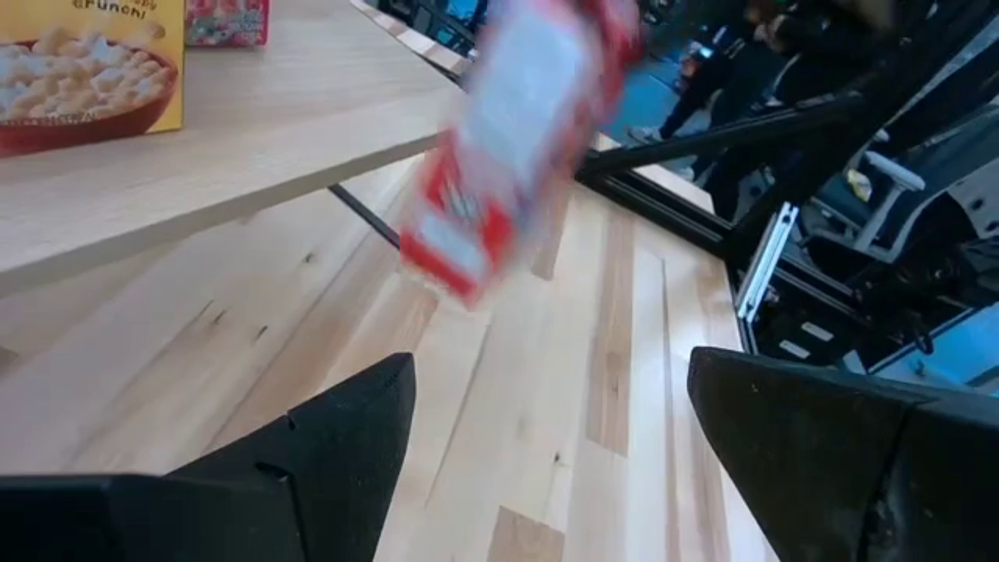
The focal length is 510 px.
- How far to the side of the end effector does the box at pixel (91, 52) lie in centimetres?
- Left 14.1 cm.
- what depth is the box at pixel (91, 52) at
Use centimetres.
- 15.8 cm.
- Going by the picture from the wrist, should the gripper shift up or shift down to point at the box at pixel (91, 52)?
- Up.
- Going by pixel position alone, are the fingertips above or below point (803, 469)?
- Above.
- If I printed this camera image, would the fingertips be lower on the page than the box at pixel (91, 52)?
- Yes.
